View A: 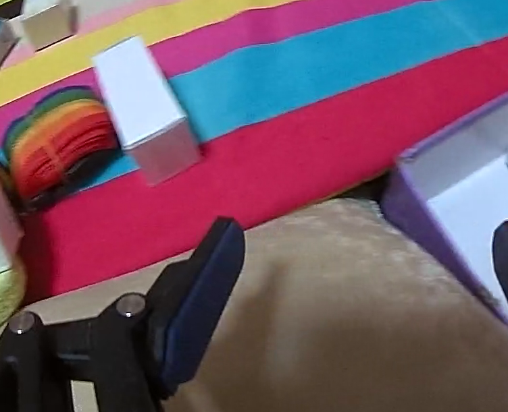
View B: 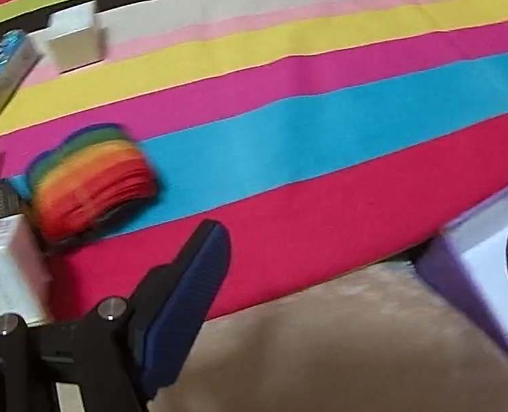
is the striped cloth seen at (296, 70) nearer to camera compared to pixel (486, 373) No.
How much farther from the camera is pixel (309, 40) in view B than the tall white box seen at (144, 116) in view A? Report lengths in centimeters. 10.0
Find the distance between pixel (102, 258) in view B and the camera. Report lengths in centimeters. 23.0
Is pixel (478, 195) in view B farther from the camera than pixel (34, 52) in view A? No.
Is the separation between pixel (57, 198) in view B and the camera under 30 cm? Yes.
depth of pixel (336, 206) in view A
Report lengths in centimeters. 22.4
